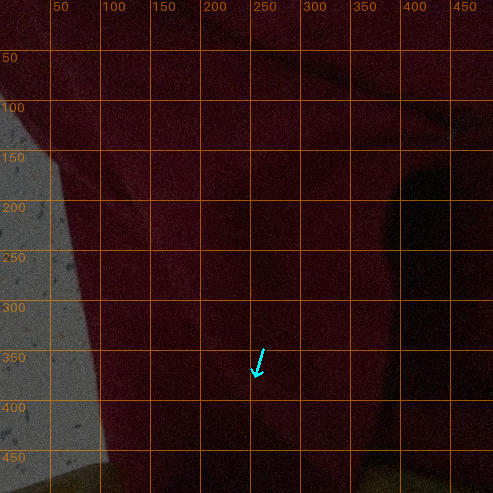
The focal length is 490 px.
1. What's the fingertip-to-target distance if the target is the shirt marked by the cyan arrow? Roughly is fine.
about 0.02 metres
